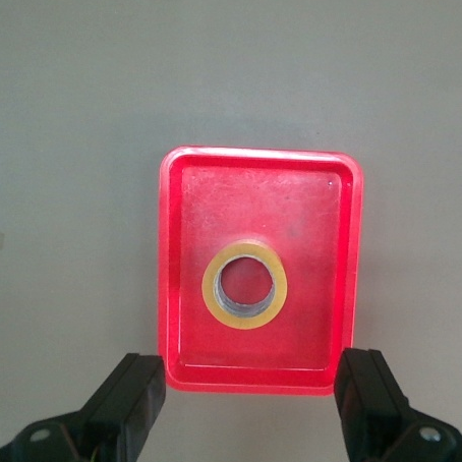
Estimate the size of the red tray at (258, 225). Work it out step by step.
Actual size ≈ 33.0 cm
Opposite edges: (251, 392), (262, 150)
Size in pixels = √((262 - 251)² + (392 - 150)²) = 242 px
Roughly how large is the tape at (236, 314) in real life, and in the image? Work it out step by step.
Actual size ≈ 11.5 cm
Opposite edges: (244, 240), (244, 329)
Size in pixels = 329 - 240 = 89 px
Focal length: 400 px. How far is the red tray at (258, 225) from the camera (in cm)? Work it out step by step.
Depth = focal length · actual size / size in pixels = 400 · 33.0 / 242 = 54.5 cm
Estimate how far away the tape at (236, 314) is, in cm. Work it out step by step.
Depth = focal length · actual size / size in pixels = 400 · 11.5 / 89 = 51.7 cm
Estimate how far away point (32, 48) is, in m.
0.517
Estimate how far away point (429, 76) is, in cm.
52.6
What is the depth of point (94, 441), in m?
0.120
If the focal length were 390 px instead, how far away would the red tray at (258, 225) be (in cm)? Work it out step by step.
Depth = focal length · actual size / size in pixels = 390 · 33.0 / 242 = 53.2 cm
